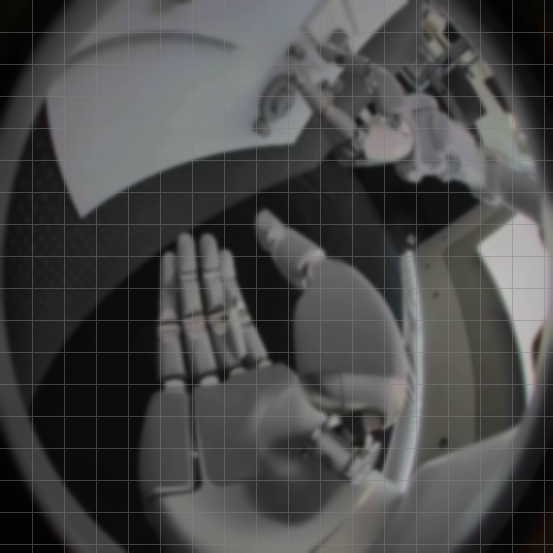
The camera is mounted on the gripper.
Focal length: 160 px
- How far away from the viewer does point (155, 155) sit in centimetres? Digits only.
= 10.6
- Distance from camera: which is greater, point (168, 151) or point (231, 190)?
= point (231, 190)
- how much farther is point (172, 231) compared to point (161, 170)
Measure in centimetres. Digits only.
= 9.7
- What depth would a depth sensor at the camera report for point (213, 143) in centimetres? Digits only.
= 15.7
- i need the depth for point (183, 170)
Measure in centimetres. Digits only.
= 16.0
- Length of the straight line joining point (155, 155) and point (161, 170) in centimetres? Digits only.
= 2.1
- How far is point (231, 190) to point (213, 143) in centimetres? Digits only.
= 13.3
